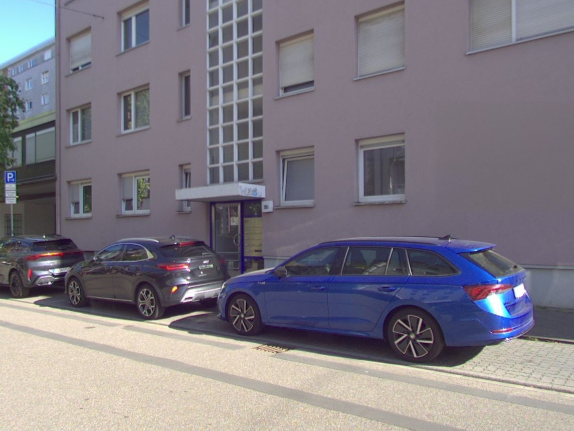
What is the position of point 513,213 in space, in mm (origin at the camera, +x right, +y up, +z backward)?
(4113, 17, -9746)

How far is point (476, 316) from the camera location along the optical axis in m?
5.77

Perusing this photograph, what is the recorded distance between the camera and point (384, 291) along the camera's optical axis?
639cm

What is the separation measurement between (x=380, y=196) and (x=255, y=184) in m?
3.35

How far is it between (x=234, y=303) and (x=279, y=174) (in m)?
5.80

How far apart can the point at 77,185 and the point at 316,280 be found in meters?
14.6

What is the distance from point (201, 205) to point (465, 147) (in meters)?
7.32

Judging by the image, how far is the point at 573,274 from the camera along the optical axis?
30.2 ft

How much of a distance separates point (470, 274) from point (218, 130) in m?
9.95

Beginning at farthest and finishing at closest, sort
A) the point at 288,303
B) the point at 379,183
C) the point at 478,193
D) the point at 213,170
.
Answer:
the point at 213,170, the point at 379,183, the point at 478,193, the point at 288,303

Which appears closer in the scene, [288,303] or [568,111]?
[288,303]

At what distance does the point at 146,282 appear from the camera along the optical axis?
9.42 meters

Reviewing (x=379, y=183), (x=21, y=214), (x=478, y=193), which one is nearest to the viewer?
(x=478, y=193)

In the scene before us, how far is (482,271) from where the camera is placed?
5967 mm

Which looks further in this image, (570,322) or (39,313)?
(39,313)

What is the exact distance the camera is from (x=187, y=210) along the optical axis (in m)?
15.0

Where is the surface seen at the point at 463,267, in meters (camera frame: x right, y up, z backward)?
(2.02, -0.59, -6.03)

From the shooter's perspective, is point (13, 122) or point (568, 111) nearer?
point (568, 111)

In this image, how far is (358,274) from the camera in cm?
661

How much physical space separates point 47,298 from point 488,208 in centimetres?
1052

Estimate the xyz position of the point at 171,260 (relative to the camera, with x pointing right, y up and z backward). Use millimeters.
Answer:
(-2181, -825, -9191)

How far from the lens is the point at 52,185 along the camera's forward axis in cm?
1988

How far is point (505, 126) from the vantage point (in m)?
10.1
